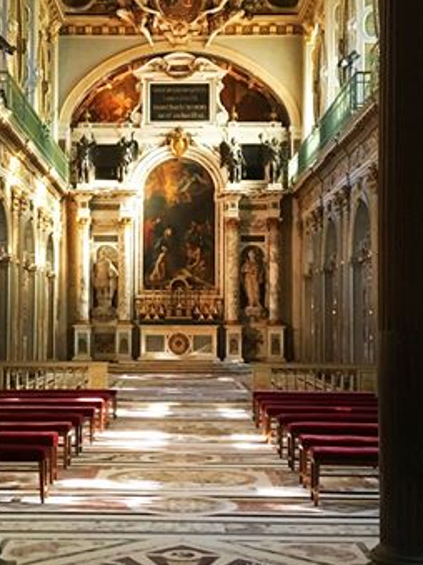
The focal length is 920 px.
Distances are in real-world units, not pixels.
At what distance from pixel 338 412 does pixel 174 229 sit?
20.2 meters

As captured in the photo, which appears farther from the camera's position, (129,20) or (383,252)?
(129,20)

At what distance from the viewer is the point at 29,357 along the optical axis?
24255mm

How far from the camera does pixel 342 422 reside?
11.5 metres

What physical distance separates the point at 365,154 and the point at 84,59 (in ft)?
45.6

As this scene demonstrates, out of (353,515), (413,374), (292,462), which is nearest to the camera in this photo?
(413,374)

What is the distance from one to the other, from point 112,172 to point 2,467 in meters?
21.0

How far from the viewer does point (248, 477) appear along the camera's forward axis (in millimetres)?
10969

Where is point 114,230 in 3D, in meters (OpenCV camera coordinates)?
(-3.35, -1.77, 31.62)

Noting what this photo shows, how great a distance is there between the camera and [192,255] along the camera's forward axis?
31.8 metres

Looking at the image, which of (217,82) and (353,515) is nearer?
(353,515)

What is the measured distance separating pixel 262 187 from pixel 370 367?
14652 millimetres

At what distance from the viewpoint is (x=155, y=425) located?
1611cm

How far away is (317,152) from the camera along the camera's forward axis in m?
25.5

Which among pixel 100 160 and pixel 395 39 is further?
pixel 100 160

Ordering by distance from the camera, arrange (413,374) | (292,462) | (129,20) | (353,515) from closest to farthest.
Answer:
1. (413,374)
2. (353,515)
3. (292,462)
4. (129,20)

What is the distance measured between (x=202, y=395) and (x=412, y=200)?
54.5ft

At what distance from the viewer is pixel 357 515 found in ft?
29.3

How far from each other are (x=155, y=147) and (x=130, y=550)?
25186 millimetres

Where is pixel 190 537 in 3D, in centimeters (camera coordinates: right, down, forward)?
(-18, 215, 781)

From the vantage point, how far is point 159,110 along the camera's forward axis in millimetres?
31522

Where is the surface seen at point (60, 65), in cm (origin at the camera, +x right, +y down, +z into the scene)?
(-499, -717, 3035)

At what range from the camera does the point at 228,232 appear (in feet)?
102
